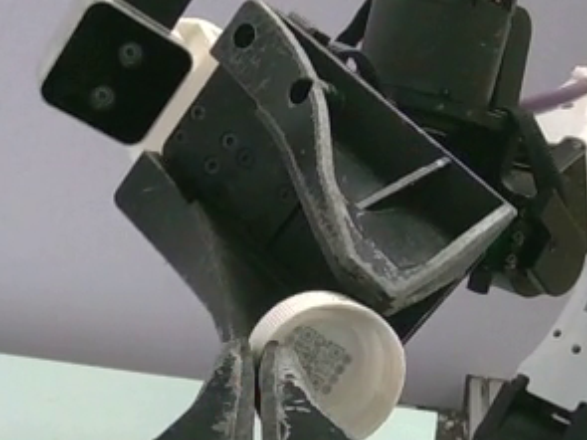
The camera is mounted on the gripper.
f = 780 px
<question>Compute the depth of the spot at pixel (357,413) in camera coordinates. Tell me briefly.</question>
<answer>15.6 centimetres, roughly.</answer>
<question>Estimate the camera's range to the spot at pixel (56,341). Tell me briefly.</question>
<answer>Roughly 91.8 centimetres from the viewpoint.</answer>
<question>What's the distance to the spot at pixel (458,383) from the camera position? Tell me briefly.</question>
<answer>Maybe 83.4 centimetres.</answer>
